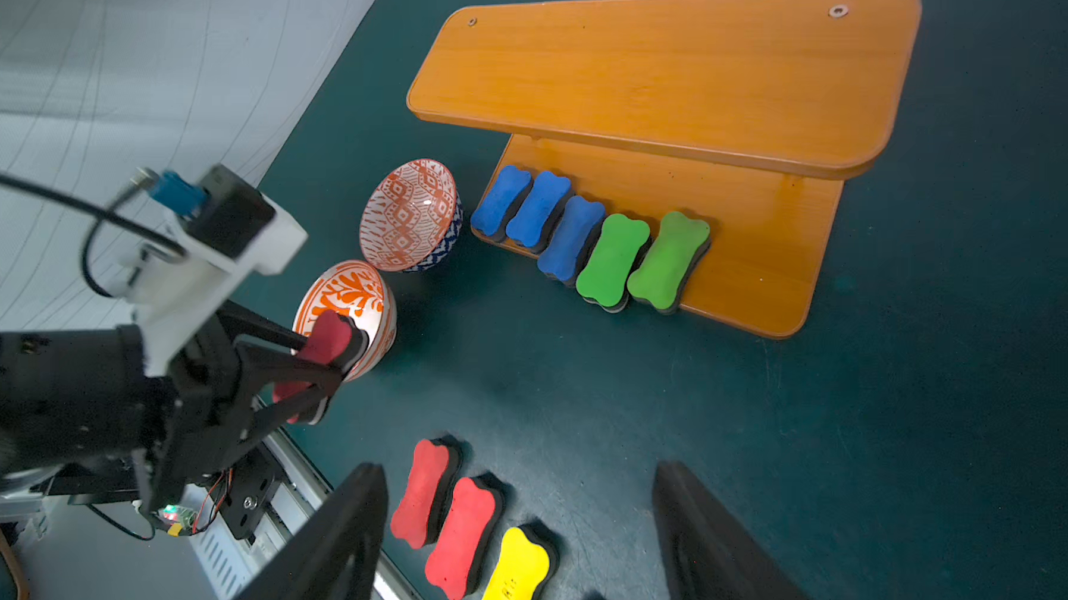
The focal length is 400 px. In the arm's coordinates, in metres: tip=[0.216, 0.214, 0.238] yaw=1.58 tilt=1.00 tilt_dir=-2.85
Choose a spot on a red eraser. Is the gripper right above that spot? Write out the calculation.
Red eraser: at (475, 511)
Going straight down, the gripper lands at: (641, 492)
Offset right in the image ≈ -0.121 m
Offset up in the image ≈ -0.013 m
Image right, in the arm's axes = (cos(yaw), sin(yaw)) = (cos(1.58), sin(1.58)) = (-0.009, 1.000)
Image up, in the arm's axes = (-sin(yaw), cos(yaw)) = (-1.000, -0.009)
Move = offset right · image right + offset up · image up = -0.121 · (-0.009, 1.000) + (-0.013) · (-1.000, -0.009) = (0.014, -0.121) m
New position = tip + move = (0.216, 0.214) + (0.014, -0.121) = (0.230, 0.093) m
Distance to move = √(0.014² + (-0.121)²) = 0.122 m
Lined up (within 0.02 m)? 0.122 ≥ 0.02, so no
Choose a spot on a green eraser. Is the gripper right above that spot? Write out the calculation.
Green eraser: at (657, 282)
Going straight down, the gripper lands at: (641, 492)
Offset right in the image ≈ 0.035 m
Offset up in the image ≈ 0.132 m
Image right, in the arm's axes = (cos(yaw), sin(yaw)) = (cos(1.58), sin(1.58)) = (-0.009, 1.000)
Image up, in the arm's axes = (-sin(yaw), cos(yaw)) = (-1.000, -0.009)
Move = offset right · image right + offset up · image up = 0.035 · (-0.009, 1.000) + 0.132 · (-1.000, -0.009) = (-0.132, 0.034) m
New position = tip + move = (0.216, 0.214) + (-0.132, 0.034) = (0.084, 0.248) m
Distance to move = √((-0.132)² + 0.034²) = 0.136 m
Lined up (within 0.02 m)? 0.136 ≥ 0.02, so no
